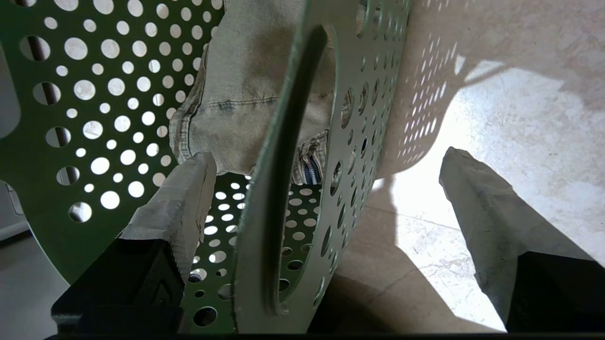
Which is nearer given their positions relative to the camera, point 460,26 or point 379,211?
point 460,26

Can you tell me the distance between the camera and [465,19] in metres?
0.322

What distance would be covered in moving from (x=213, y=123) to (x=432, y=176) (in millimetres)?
289

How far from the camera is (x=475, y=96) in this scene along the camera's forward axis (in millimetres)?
350

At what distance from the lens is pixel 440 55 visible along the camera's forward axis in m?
0.350

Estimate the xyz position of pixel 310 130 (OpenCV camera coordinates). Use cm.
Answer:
(0.7, -4.6, 34.1)

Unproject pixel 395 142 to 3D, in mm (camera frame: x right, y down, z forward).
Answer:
(125, -39, 416)

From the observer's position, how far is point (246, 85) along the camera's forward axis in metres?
0.342

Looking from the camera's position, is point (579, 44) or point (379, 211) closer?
point (579, 44)

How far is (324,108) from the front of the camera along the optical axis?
339 mm

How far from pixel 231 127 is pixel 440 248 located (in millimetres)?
333

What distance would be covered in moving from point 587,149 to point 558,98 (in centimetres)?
6.2

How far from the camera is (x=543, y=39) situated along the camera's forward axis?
0.970 ft

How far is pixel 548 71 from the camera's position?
305 millimetres

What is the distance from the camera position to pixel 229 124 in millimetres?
344

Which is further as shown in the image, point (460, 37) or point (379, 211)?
point (379, 211)

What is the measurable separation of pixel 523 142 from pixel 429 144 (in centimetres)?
10.1

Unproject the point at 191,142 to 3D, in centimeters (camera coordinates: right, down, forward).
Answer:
(-12.6, -3.2, 33.7)

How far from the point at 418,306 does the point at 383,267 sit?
80mm

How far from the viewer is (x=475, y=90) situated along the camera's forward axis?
347 millimetres

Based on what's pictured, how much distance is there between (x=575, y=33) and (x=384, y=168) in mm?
244
